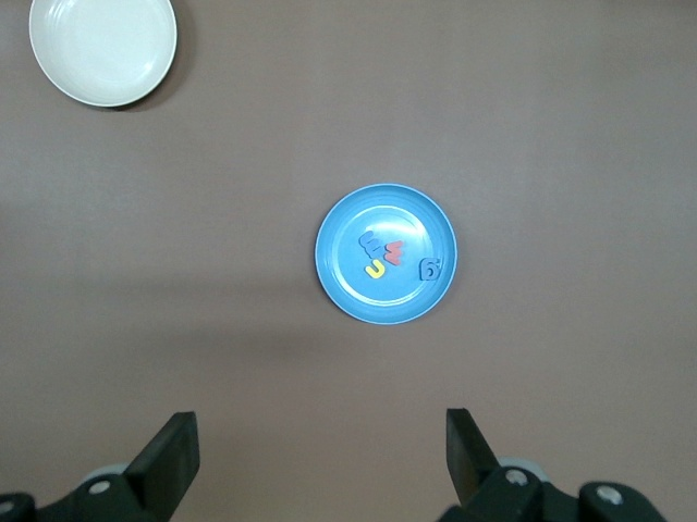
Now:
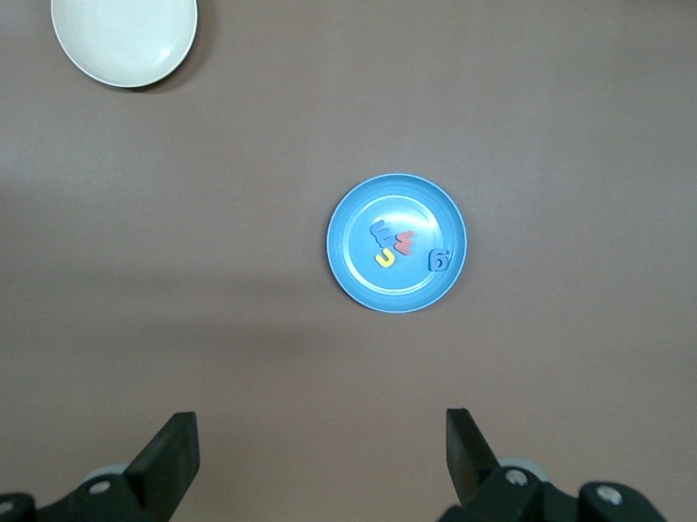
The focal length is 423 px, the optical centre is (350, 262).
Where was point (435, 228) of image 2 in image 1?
[424, 237]
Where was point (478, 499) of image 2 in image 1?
on the gripper
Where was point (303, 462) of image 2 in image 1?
[300, 478]
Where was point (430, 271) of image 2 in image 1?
[421, 280]
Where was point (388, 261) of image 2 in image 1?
[378, 272]
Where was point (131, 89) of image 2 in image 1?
[113, 108]
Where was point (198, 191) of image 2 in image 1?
[185, 209]
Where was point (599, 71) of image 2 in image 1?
[584, 72]
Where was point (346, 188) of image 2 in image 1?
[334, 200]
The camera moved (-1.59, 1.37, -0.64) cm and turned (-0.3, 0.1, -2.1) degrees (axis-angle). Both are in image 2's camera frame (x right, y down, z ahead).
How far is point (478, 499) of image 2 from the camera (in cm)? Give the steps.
In image 1: it moves with the camera, so can't triangulate
Depth ~ 9.6 cm
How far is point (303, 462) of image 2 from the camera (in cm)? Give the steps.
In image 1: (300, 478)
Lens distortion: small
Without the rotation = (300, 478) rotated by (0.3, -0.1, 2.1) degrees = (292, 473)
Disparity in x = 292 - 303 = -11 px
Pixels from centre = 292 - 350 = -58 px
Depth = (focal length * move right - pixels from centre * move ahead) / disparity = (423 * (-1.59) - (-58) * (-0.64)) / (-11) = (-672.57 - 37.12) / (-11) = -709.69 / (-11) = 64.5 cm
